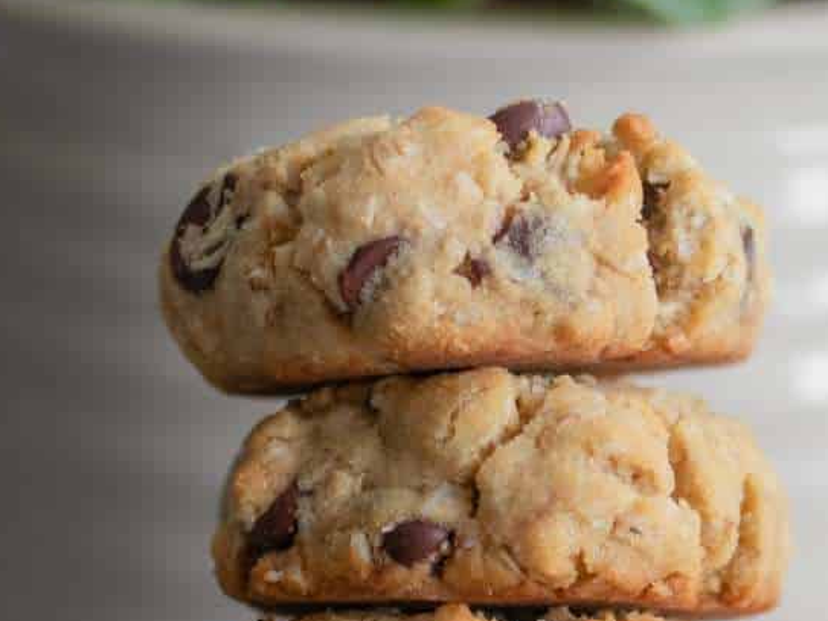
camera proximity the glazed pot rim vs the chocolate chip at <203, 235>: The chocolate chip.
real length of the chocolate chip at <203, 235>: 1 centimetre.
